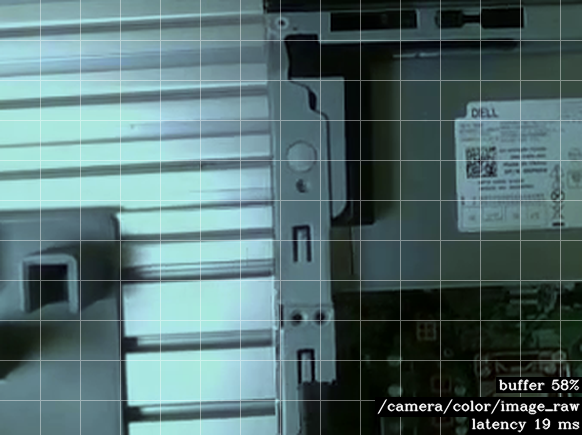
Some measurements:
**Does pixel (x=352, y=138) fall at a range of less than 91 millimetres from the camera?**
No.

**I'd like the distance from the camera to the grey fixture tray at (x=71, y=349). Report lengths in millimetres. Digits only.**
375

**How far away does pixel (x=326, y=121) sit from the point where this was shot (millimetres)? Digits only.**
208

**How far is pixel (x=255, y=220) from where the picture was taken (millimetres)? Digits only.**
378

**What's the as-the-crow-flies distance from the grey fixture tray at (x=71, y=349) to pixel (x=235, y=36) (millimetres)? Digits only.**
195

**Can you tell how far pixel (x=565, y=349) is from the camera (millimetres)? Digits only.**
375

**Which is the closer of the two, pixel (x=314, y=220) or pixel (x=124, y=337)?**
pixel (x=314, y=220)

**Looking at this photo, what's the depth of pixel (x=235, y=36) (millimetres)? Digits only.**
372

